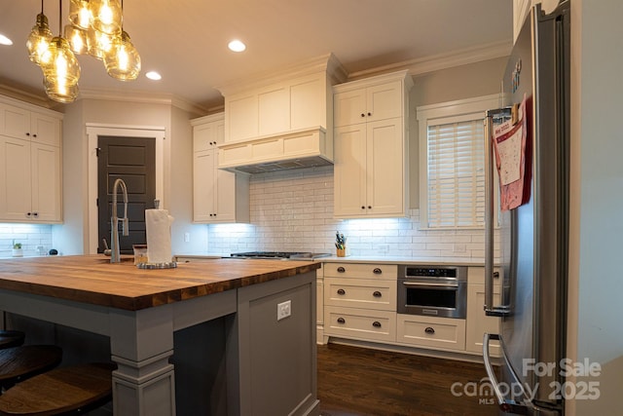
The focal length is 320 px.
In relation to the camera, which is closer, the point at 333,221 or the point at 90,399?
the point at 90,399

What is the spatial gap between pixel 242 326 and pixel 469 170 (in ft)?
9.53

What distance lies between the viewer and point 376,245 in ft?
12.1

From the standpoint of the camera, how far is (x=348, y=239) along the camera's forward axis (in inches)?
152

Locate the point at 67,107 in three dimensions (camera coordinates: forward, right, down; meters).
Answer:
(4.36, -3.34, -1.37)

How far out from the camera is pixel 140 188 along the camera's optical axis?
4320 mm

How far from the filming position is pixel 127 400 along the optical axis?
1.00 metres

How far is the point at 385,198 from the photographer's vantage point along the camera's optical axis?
3.38 metres

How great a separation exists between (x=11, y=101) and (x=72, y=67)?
106 inches

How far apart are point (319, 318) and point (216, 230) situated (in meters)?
2.29

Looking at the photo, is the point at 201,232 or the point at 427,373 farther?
the point at 201,232

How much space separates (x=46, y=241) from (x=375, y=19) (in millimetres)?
5024

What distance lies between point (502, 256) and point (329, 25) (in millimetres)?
2557

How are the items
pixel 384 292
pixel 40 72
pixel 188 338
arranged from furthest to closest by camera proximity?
pixel 40 72 > pixel 384 292 > pixel 188 338

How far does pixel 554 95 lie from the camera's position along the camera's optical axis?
0.87 m

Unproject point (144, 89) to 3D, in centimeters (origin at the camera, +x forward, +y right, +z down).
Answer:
(421, -221, -157)

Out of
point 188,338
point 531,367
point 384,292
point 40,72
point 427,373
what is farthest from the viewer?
point 40,72

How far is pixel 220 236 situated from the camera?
15.8 feet

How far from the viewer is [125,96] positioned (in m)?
4.29

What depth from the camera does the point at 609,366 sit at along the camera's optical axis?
0.80 metres

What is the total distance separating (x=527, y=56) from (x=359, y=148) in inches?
99.9

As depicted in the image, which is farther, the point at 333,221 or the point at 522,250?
the point at 333,221

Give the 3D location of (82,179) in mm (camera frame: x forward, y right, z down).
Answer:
(4172, -3006, -370)
